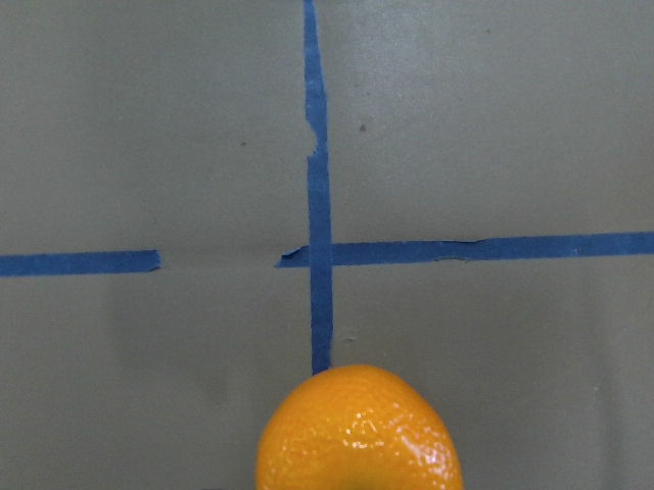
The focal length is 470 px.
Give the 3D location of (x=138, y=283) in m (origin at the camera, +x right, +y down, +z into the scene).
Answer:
(-0.086, 0.018, 0.214)

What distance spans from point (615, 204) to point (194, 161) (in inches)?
7.52

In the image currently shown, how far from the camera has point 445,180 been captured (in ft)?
0.701

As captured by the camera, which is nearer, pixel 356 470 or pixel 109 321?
pixel 356 470

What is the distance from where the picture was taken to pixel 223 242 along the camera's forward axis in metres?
0.214

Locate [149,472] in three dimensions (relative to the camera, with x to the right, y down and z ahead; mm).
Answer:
(-78, 100, 207)

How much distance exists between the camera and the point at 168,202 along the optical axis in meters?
0.217

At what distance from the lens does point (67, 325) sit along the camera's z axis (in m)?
0.213

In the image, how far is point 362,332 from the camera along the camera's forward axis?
20.9 centimetres

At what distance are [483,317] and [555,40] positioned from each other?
0.132 metres

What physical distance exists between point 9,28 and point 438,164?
216 mm

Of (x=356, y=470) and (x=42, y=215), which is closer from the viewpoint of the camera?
(x=356, y=470)

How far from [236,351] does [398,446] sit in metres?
0.088

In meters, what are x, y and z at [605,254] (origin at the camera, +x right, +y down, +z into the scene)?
(0.123, 0.005, 0.209)

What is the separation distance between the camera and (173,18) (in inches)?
8.82

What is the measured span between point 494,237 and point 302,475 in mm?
127

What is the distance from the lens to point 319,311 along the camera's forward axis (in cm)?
21.0

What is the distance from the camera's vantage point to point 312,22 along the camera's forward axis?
0.727 feet

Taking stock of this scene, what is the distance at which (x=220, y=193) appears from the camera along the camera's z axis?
21.6cm

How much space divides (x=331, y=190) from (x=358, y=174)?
0.047 feet
